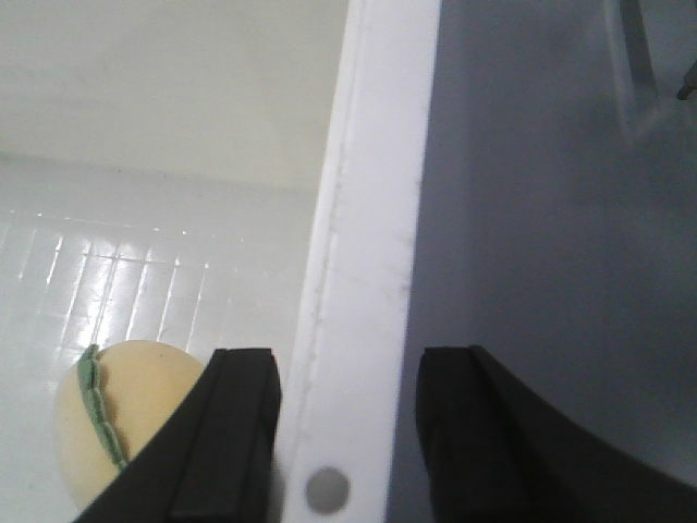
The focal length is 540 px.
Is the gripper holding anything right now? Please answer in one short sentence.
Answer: The gripper does not appear to be holding anything, as its jaws are apart.
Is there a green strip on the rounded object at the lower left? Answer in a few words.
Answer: Yes, there is.
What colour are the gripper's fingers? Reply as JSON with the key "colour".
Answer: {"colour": "black"}
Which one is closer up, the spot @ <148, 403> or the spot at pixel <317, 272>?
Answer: The spot at pixel <317, 272>
